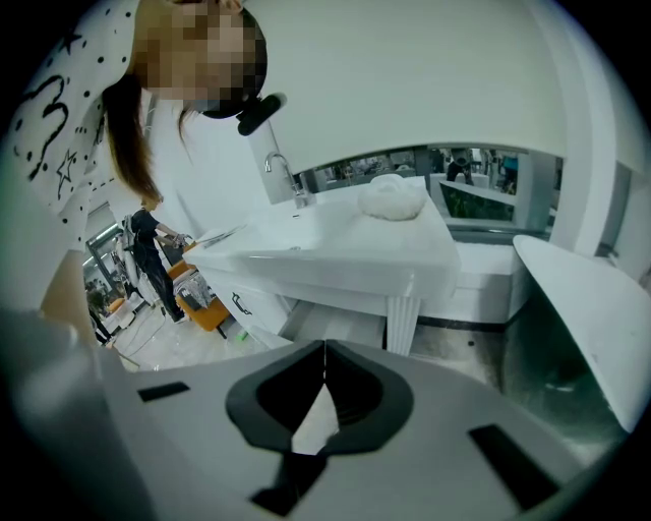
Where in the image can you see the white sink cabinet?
column 336, row 254
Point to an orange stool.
column 203, row 310
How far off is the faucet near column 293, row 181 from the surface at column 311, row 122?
I get 0.361m.
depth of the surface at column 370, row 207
Close to 0.342m.
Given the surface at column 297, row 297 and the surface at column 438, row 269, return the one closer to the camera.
That's the surface at column 438, row 269.
